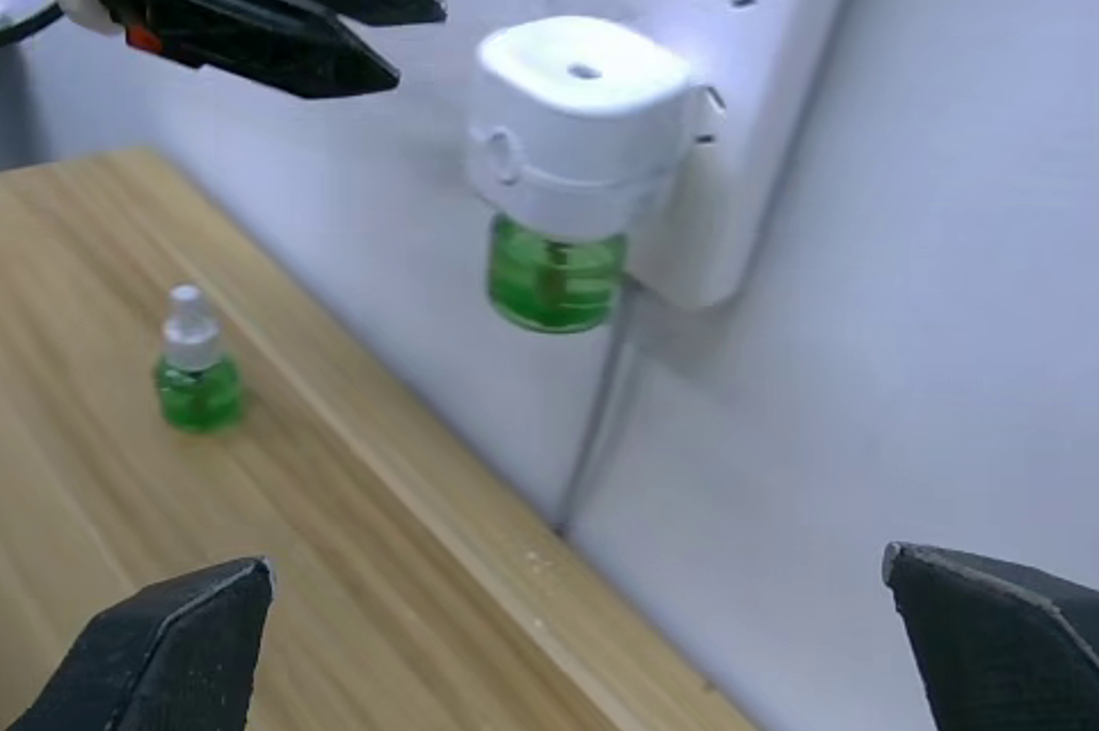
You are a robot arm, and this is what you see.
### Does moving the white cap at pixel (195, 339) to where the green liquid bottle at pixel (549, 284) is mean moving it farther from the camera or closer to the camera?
closer

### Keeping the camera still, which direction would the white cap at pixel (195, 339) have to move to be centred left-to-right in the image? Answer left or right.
right

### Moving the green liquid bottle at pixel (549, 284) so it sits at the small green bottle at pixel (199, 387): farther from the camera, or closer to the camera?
farther

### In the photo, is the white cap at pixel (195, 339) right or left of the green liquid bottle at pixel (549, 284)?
left

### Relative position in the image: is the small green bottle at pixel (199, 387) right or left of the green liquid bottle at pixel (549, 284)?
left

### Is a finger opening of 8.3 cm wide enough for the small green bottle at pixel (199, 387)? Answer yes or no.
yes

